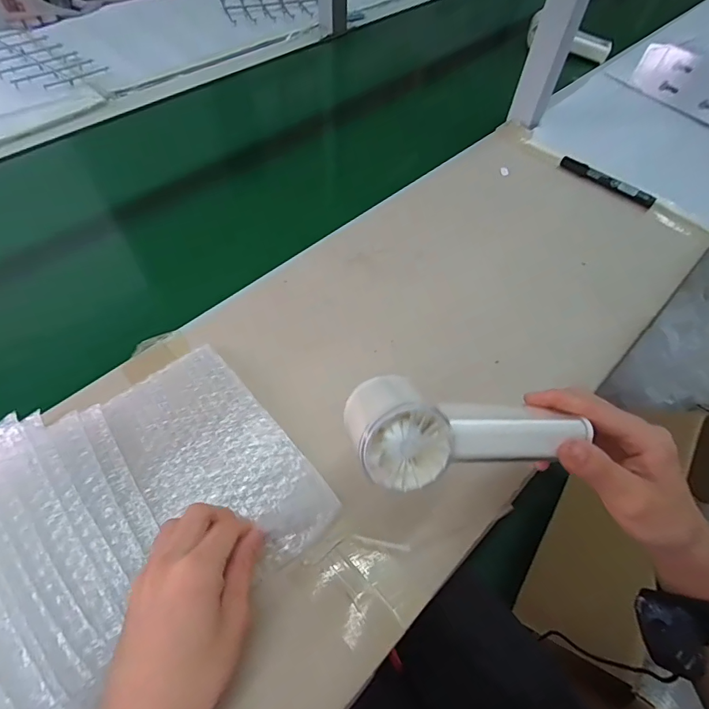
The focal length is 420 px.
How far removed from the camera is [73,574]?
0.926ft

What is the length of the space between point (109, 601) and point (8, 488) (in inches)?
4.17

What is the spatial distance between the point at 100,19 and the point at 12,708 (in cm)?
100.4

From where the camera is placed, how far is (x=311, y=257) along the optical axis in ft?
1.63

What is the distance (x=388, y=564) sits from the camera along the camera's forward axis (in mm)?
326

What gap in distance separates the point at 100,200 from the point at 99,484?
0.86m

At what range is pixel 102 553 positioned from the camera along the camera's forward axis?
298 mm

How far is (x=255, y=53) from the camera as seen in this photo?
30.49 inches

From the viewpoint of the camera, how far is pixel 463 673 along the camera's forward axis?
452 millimetres

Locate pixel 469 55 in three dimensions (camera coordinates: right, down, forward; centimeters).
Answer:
(17.7, -45.7, 64.3)

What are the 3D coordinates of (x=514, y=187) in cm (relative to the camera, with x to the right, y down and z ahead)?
(21.4, -22.2, 56.1)

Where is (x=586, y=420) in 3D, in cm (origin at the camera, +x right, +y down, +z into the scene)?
(15.1, 4.3, 27.4)

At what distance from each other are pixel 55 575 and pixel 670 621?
40.9 centimetres

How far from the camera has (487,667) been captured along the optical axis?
45.2 centimetres

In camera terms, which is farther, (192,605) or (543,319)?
(543,319)

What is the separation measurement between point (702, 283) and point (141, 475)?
49.83 inches

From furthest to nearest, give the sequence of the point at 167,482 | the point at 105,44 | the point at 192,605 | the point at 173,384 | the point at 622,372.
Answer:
the point at 622,372 → the point at 105,44 → the point at 173,384 → the point at 167,482 → the point at 192,605

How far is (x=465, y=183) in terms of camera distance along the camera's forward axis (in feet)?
1.90

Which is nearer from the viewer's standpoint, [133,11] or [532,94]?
[532,94]

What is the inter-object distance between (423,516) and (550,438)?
0.13 meters

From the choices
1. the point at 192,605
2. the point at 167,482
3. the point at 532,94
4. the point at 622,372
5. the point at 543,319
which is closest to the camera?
the point at 192,605

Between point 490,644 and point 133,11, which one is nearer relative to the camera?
point 490,644

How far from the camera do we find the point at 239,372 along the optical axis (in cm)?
41.9
